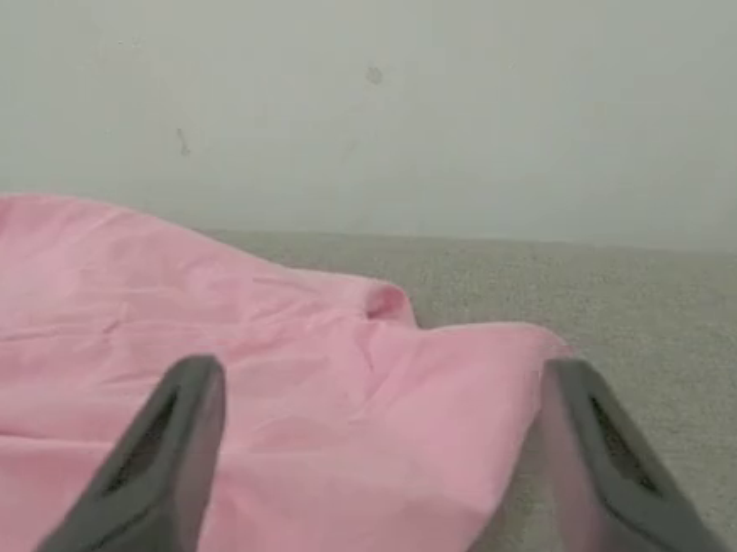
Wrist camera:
depth of the surface at (505, 29)
Give it in cm. Number only.
46.6

i need the depth for the surface at (636, 141)
Give it in cm. Number only.
49.0

So how far is the surface at (570, 229) from the surface at (505, 29) in cm? Number only.
13.5

need distance the surface at (636, 141) to the surface at (553, 266)
Give it in cm. Number only.
15.7

i need the depth for the surface at (553, 266)
Give it in cm. Number only.
37.4

Could you work out the distance between the surface at (632, 185) and the surface at (371, 412) in cm? Number only.
31.7

Work out how much farther the surface at (570, 229) lies from the camera than the surface at (678, 31) does. Give it in cm. Number only.
7.6

Where along the depth axis is the surface at (371, 412), counting from the camera in cm? Number only.
24.9

